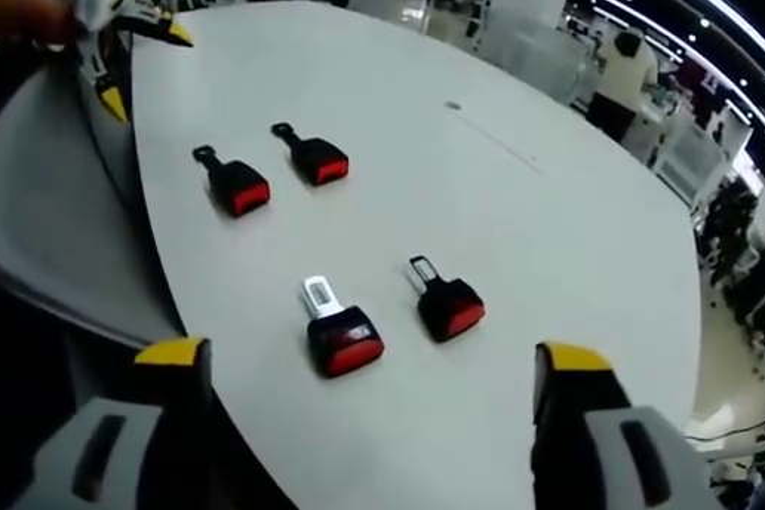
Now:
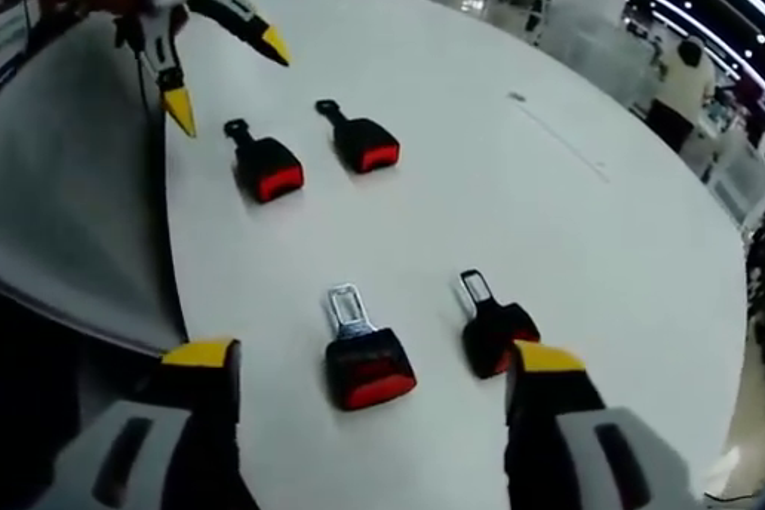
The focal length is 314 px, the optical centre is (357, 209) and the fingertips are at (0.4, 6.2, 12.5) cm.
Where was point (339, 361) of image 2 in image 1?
[319, 336]
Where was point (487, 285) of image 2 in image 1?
[432, 267]
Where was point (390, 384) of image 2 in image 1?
[364, 351]
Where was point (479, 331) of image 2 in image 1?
[431, 303]
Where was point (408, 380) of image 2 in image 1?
[378, 346]
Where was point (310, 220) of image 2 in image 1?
[278, 228]
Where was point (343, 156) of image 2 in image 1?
[300, 172]
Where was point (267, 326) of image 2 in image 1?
[254, 315]
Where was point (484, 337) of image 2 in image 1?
[435, 308]
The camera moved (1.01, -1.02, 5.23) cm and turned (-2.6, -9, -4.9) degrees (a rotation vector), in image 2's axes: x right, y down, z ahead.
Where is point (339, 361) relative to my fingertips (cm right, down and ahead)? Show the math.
Match in image 1: (319, 336)
Lens distortion: too large to triangulate
Depth by eye ≈ 17.7 cm
Right of the camera ≈ -1.1 cm
Down from the camera ≈ 9.4 cm
Offset = (right, down, depth) − fingertips = (-1.1, 9.4, 17.7) − (0.4, 6.2, 12.5) = (-1.5, 3.2, 5.2) cm
If I closed now, would that point be between the fingertips? no
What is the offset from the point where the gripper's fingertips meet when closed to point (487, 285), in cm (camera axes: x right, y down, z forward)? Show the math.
Match in image 1: (432, 267)
Lens distortion: too large to triangulate
Depth by eye ≈ 23.5 cm
Right of the camera ≈ 10.5 cm
Down from the camera ≈ 6.2 cm
Offset = (right, down, depth) − fingertips = (10.5, 6.2, 23.5) − (0.4, 6.2, 12.5) = (10.1, 0.0, 11.0) cm
If I closed now, would that point be between the fingertips? no
